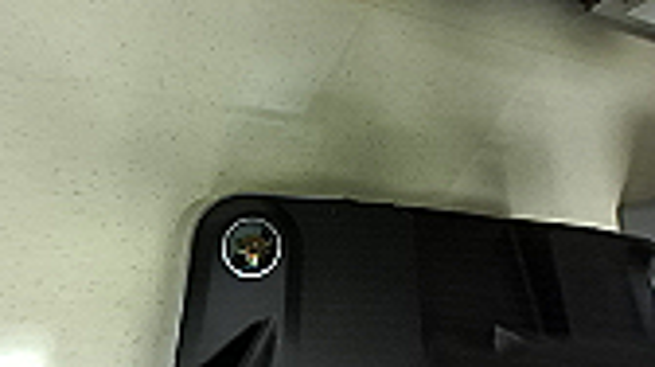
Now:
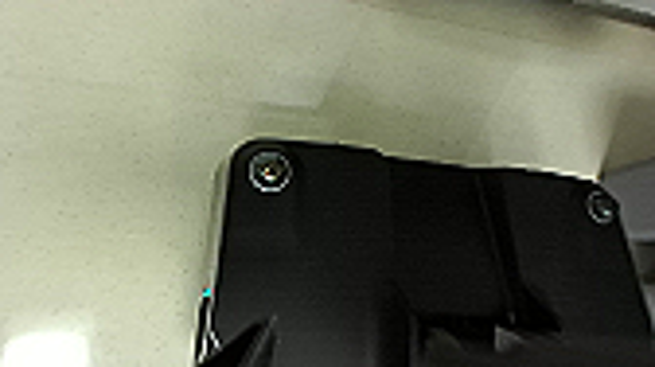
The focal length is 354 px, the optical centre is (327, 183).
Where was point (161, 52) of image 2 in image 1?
[114, 51]
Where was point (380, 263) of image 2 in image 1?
out of view
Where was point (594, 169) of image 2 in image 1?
[614, 200]
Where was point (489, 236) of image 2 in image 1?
[533, 315]
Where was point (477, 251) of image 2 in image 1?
[521, 338]
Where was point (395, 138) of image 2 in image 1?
[400, 164]
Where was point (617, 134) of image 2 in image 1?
[635, 161]
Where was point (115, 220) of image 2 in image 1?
[43, 272]
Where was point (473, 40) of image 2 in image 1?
[487, 51]
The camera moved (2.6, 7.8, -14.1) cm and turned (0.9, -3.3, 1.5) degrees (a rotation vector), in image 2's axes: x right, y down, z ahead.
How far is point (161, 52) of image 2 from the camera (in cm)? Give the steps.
Match in image 1: (114, 51)
Lens distortion: small
Without the rotation = (114, 51) rotated by (-0.9, 3.3, -1.5) degrees = (139, 67)
Parallax in x = 139 - 161 = -22 px
Pixels from centre = 139 - 327 = -188 px
Depth = (focal length * move right - pixels from centre * move ahead) / parallax = (354 * 2.6 - (-188) * (-14.1)) / (-22) = (920.4 - 2650.8) / (-22) = -1730.4 / (-22) = 78.7 cm
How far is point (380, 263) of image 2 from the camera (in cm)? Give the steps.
Match in image 1: out of view, so can't triangulate
Depth by eye: about 45.7 cm
